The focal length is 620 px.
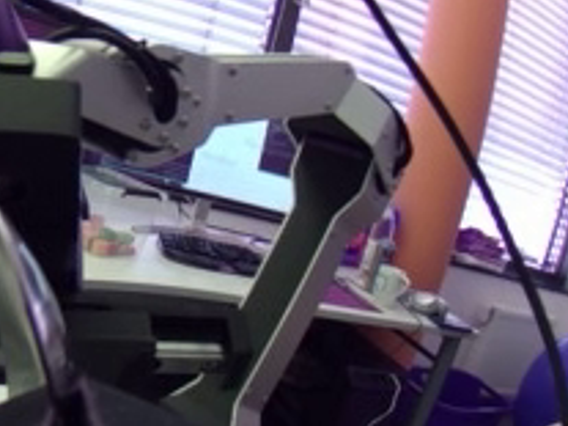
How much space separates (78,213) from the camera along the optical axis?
17.5 cm

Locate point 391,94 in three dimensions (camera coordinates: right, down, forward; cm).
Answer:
(54.5, -56.1, 299.5)

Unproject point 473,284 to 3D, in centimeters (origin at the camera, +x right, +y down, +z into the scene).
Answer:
(102.4, 35.5, 319.0)

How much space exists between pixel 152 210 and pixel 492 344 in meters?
2.135

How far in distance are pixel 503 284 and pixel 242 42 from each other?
6.226 ft

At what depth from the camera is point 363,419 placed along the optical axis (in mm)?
1797

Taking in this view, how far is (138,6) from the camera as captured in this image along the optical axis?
2.381 meters

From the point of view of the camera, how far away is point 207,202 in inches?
80.32

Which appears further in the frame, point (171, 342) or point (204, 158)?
point (204, 158)

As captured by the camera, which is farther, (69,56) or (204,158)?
(204,158)

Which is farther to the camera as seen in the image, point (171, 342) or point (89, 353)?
point (171, 342)

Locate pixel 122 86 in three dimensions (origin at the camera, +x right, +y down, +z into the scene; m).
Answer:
(-0.071, -0.057, 0.268)

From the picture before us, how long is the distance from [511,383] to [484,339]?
0.443 meters

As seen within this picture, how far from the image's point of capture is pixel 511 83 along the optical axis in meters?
3.221

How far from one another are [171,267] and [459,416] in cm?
170.4

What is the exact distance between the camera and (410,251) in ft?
7.852

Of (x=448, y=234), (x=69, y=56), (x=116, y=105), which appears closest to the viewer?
(x=69, y=56)

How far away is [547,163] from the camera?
3.491 metres

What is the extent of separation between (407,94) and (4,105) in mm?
3010

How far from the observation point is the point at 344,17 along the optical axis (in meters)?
2.786

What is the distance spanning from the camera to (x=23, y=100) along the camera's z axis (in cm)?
15.7

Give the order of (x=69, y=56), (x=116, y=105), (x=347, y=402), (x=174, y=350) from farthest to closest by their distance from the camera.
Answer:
1. (x=347, y=402)
2. (x=116, y=105)
3. (x=69, y=56)
4. (x=174, y=350)

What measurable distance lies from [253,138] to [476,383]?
6.110ft
